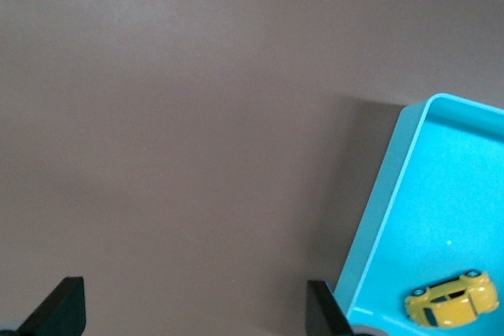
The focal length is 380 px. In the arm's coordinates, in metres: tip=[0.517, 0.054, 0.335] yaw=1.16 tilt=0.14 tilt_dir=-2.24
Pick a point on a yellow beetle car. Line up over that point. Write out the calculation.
Yellow beetle car: pixel (452, 303)
Where the gripper would land: (248, 175)
Error right in the picture ≈ 0.243 m
Error up in the picture ≈ -0.148 m
Picture right, in the arm's axes = (cos(yaw), sin(yaw)) = (cos(1.16), sin(1.16)) = (0.399, 0.917)
Picture up, in the arm's axes = (-sin(yaw), cos(yaw)) = (-0.917, 0.399)
Move = error right × picture right + error up × picture up = 0.243 × (0.399, 0.917) + (-0.148) × (-0.917, 0.399) = (0.233, 0.164) m
Target = tip + move = (0.517, 0.054) + (0.233, 0.164) = (0.750, 0.218) m
Distance to move = √(0.233² + 0.164²) = 0.285 m
Lined up to begin with (within 0.02 m)? 0.285 ≥ 0.02, so no
